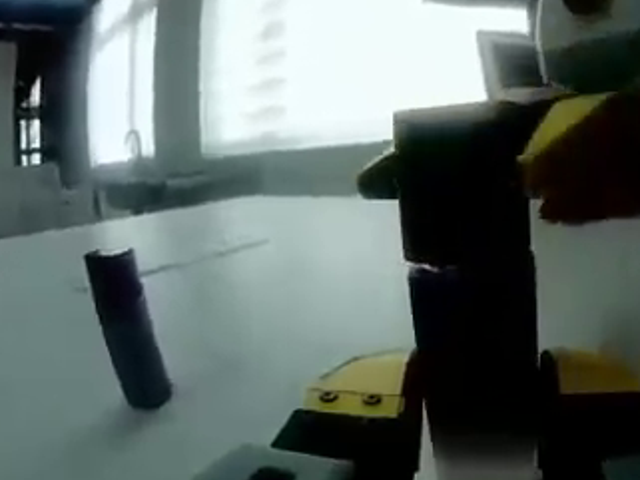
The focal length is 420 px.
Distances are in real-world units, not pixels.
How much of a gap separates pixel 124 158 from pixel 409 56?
2593mm

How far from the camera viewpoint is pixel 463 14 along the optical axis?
1180 mm

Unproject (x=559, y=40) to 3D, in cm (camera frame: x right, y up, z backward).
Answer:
(11.4, 9.8, -16.6)

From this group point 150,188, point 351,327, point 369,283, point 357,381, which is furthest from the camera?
point 150,188

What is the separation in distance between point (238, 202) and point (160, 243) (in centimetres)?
54.4

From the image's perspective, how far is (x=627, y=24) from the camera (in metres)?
0.132

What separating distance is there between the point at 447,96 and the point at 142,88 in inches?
94.60

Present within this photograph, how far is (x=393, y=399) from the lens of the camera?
93mm

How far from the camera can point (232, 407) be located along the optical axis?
0.206 m

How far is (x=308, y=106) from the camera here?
1.708 meters

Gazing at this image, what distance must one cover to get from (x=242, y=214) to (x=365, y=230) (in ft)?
1.308

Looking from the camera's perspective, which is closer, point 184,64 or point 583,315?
point 583,315

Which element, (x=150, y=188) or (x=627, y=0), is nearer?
(x=627, y=0)

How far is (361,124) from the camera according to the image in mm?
1542

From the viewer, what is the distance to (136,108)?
2.888 meters

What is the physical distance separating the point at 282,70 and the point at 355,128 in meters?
0.502

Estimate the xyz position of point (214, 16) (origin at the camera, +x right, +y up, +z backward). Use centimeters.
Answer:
(-67.5, 118.2, -210.0)

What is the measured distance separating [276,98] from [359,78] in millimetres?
476

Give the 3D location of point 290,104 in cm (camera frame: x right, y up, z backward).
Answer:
(-14.8, 57.4, -177.9)

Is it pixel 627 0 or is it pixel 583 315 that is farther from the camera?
pixel 583 315

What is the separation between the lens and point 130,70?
2931 mm

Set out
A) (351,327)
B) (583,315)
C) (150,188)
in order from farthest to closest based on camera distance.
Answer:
(150,188), (351,327), (583,315)

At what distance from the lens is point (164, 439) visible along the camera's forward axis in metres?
0.179
